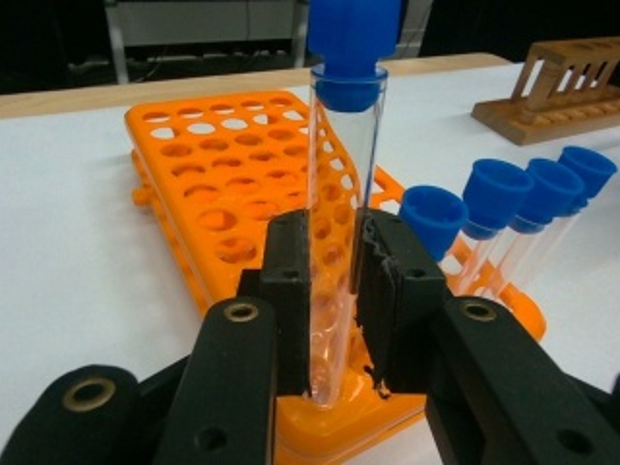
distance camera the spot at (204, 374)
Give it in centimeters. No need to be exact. Roughly 6cm
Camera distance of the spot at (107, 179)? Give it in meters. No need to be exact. Roughly 0.29m
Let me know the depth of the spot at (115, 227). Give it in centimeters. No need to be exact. Roughly 25cm
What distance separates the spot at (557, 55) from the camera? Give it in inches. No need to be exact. Roughly 14in
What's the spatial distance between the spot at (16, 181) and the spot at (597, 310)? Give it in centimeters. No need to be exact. Roughly 38cm
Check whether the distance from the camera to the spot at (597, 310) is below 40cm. Yes
